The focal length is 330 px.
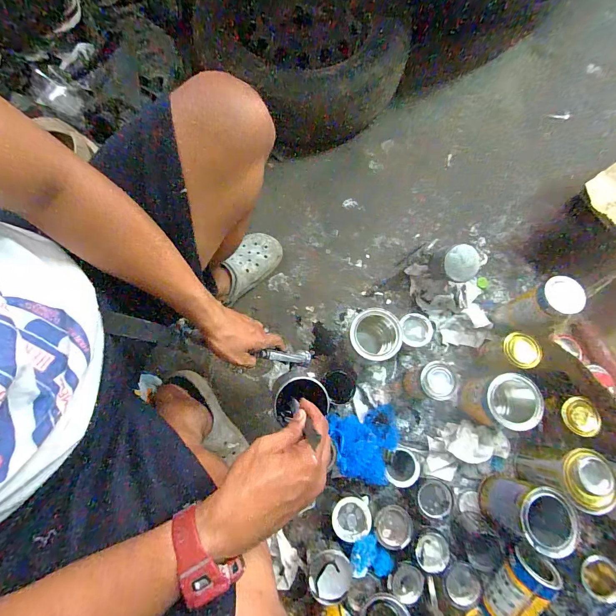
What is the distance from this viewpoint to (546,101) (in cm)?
100.9

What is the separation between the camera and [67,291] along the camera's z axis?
0.36 metres

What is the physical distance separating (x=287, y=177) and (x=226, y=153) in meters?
0.51

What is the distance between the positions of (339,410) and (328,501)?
0.617ft

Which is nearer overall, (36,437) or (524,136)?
(36,437)

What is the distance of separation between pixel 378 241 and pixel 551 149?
57.7cm

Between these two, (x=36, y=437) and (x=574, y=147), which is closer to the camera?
(x=36, y=437)

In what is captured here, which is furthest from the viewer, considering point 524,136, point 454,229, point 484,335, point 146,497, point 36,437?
point 524,136

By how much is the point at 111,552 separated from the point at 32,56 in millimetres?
1210

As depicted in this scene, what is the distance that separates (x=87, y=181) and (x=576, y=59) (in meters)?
1.48

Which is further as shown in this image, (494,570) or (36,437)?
(494,570)

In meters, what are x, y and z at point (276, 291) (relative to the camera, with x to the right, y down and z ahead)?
(-0.079, -0.042, 0.827)

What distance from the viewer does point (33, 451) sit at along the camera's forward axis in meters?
0.29

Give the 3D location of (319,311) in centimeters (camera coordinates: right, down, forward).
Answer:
(2.7, 0.8, 81.8)

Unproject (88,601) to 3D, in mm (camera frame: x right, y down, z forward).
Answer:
(-172, 230, 261)

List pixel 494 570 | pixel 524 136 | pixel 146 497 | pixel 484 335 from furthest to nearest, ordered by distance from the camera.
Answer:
pixel 524 136 → pixel 484 335 → pixel 494 570 → pixel 146 497

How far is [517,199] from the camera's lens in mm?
904

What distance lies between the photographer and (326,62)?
0.81 m

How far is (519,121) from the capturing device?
0.99 metres

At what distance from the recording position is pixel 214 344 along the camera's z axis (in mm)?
483

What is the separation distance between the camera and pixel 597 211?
0.72 metres

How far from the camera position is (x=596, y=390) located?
64.0cm

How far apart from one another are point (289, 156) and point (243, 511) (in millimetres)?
867
